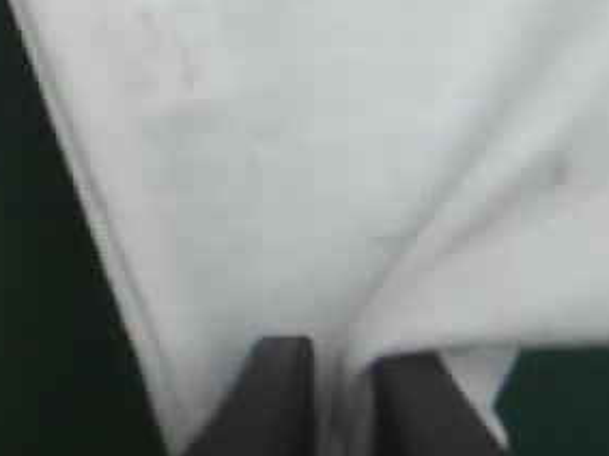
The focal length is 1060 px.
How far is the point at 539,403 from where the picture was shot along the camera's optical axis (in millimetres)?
172

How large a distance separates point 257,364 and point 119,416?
0.07 metres

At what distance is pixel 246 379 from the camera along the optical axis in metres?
0.11

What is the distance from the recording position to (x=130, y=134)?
0.489 ft

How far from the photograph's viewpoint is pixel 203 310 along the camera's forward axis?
149 mm

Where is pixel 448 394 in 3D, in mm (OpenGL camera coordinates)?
(14, -16, -102)

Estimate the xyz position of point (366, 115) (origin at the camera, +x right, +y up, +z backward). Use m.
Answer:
(0.009, 0.016, -0.152)

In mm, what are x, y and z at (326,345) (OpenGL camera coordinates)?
(3, -16, -150)

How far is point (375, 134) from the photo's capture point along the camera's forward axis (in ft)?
0.50

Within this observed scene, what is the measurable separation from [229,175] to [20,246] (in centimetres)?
3.6

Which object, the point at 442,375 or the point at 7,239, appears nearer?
the point at 442,375

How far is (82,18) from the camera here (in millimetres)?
148

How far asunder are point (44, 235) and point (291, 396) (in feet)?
0.24

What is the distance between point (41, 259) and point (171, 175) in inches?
1.10

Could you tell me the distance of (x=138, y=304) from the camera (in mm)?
148

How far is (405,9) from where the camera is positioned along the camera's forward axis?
0.506 ft

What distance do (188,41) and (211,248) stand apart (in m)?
0.03

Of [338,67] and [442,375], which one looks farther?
[338,67]

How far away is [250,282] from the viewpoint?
0.491 ft

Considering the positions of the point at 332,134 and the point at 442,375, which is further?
the point at 332,134
